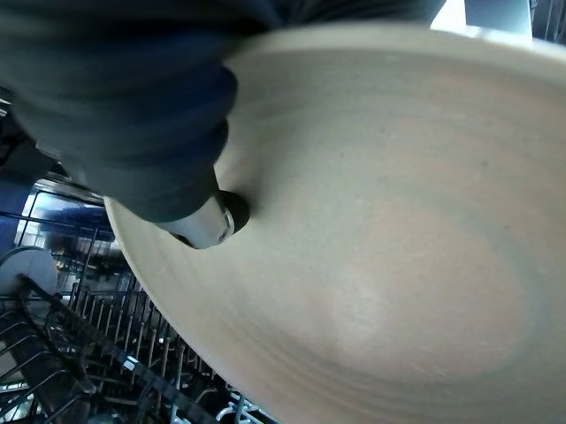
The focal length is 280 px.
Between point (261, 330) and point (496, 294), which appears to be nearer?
point (496, 294)

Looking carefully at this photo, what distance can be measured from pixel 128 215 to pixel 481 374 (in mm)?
165

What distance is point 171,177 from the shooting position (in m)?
0.07

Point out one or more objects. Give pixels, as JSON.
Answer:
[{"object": "large beige plate", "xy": [380, 248]}]

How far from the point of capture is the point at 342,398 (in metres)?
0.14

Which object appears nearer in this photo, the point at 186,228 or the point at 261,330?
the point at 186,228

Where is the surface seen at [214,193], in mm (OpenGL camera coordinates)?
(-17, 10, -84)

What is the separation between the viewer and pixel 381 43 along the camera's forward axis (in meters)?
0.05

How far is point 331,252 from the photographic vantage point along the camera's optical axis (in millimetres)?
112

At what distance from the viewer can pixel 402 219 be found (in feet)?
0.32

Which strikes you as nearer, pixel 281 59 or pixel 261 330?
pixel 281 59

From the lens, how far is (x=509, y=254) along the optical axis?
0.09 meters

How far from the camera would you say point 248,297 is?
0.16 metres

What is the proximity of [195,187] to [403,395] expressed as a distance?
0.409ft

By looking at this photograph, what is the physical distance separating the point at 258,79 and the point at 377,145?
0.135 feet

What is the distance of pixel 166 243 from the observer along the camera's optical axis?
14.9 centimetres

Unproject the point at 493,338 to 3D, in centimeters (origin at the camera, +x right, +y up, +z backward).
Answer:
(8.0, -4.1, -10.0)

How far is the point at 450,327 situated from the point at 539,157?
0.210 feet
